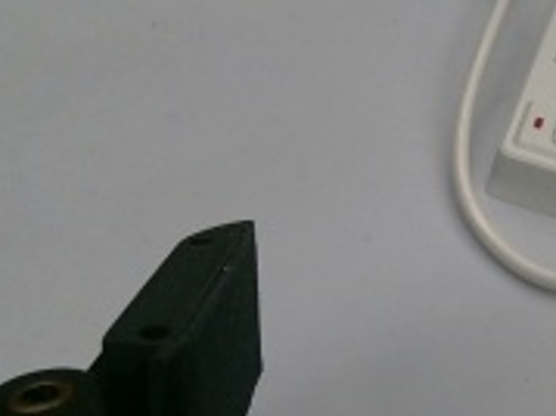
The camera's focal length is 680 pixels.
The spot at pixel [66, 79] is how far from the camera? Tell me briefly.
327mm from the camera.

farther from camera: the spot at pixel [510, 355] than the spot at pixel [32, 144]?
nope

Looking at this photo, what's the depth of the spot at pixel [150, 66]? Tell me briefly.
The camera is 330mm from the spot at pixel [150, 66].

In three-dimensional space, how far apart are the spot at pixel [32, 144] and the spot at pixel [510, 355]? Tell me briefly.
My estimate is 210mm.

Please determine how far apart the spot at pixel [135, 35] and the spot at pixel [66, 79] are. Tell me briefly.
Approximately 40mm.

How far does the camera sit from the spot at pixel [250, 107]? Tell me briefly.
Looks like 310mm.

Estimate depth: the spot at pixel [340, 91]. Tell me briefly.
It's about 313mm away.

